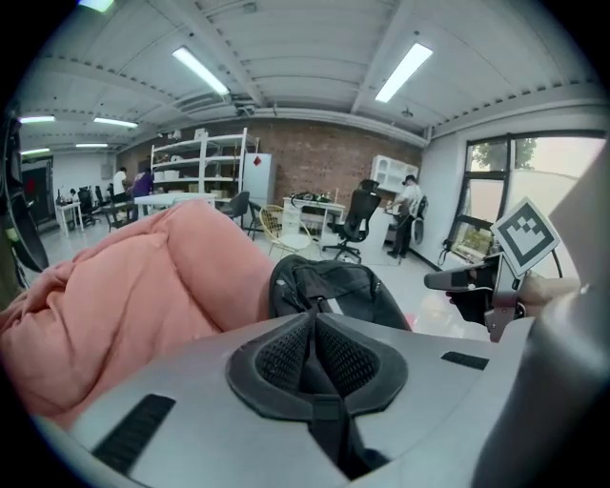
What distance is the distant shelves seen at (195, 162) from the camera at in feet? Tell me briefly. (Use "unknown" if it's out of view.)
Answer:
The distant shelves seen at (195, 162) sits about 8.5 feet away.
